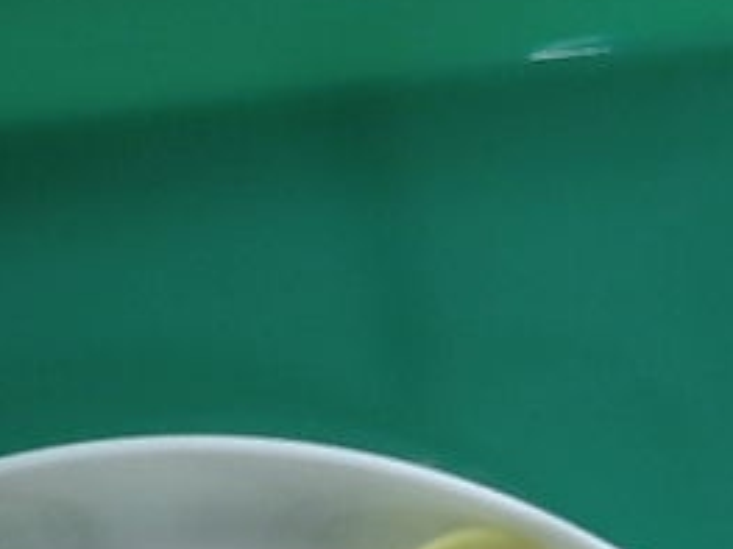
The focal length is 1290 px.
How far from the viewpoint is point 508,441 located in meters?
0.166

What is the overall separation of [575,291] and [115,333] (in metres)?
0.059

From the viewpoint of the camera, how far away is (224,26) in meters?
0.152

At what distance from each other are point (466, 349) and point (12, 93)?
6.5cm

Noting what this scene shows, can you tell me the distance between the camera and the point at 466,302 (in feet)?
0.547

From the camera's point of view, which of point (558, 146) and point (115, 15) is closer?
point (115, 15)

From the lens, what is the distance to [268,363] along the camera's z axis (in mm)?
165

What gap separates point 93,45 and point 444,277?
0.169 ft

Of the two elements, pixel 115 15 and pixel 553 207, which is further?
pixel 553 207

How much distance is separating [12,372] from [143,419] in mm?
18

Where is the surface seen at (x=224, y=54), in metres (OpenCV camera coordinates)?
(-0.017, -0.026, 0.158)

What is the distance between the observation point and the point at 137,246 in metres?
0.165

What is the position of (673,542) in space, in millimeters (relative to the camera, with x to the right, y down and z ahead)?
(39, 34, 166)

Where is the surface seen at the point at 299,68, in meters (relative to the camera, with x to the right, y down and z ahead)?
(-0.008, -0.025, 0.162)

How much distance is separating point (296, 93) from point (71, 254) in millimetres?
35

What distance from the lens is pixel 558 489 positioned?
16.6 centimetres

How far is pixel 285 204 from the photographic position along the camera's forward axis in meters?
0.166

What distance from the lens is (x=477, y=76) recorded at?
168 millimetres

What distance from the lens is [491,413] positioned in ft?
0.545
